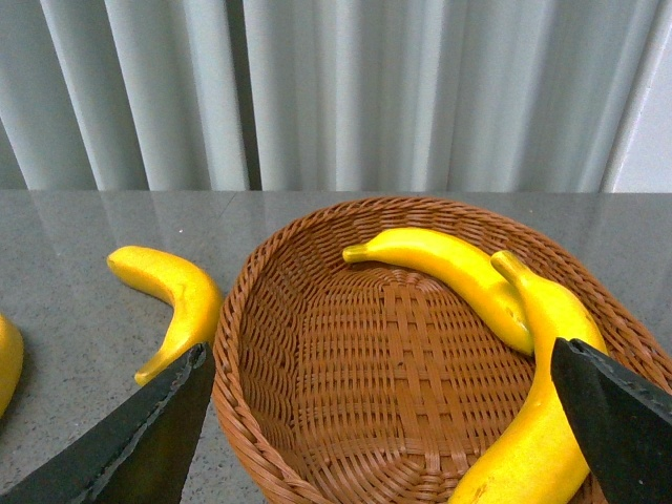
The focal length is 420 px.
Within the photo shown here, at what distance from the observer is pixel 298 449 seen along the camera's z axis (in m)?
0.238

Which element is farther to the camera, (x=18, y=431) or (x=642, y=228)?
(x=642, y=228)

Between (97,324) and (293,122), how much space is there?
38.1 cm

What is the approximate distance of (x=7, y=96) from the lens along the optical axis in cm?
58.0

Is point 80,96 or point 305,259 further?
point 80,96

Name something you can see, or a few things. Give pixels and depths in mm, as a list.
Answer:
- banana basket [243, 314]: 270 mm

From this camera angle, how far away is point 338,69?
21.87 inches

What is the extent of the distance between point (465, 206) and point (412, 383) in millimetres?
193

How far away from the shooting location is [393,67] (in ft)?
1.887

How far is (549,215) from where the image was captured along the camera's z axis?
54.9 cm

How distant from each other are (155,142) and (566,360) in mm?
632

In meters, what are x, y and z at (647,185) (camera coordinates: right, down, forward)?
(0.456, -0.106, 0.609)

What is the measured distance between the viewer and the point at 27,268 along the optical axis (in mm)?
438

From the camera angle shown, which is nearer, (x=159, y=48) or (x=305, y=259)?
(x=305, y=259)

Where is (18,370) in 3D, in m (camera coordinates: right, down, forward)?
(-0.225, 0.080, 0.292)

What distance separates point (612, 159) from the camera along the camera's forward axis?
0.608 metres

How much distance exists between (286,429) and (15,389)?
0.678 feet

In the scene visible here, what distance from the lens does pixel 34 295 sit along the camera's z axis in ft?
1.297
